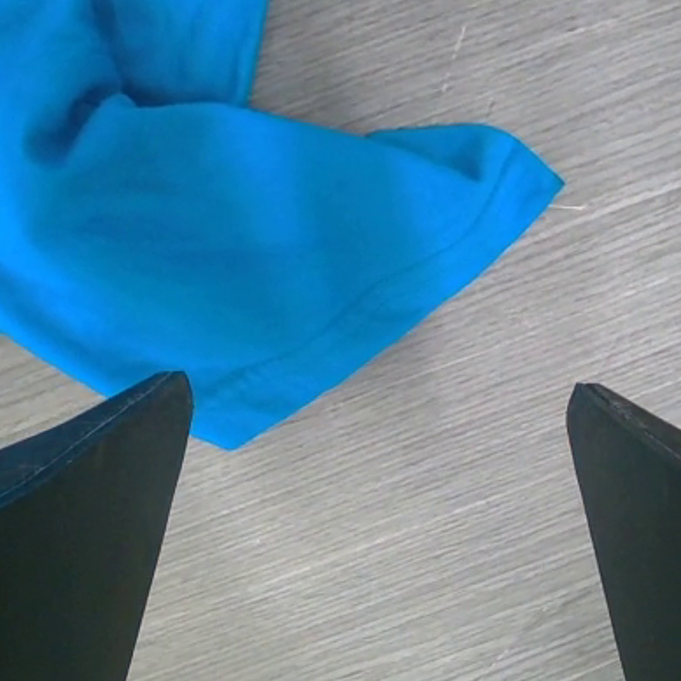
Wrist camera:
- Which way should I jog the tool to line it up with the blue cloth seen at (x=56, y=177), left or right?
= left
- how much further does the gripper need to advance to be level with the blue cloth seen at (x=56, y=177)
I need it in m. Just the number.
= 0.071
